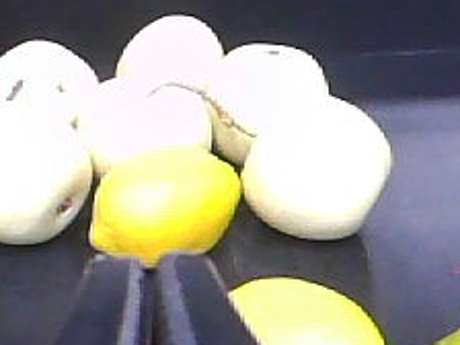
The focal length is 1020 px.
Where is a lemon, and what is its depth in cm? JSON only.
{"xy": [171, 200], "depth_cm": 54.5}
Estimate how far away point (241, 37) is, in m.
0.805
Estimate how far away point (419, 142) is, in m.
0.677
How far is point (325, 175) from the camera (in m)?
0.548
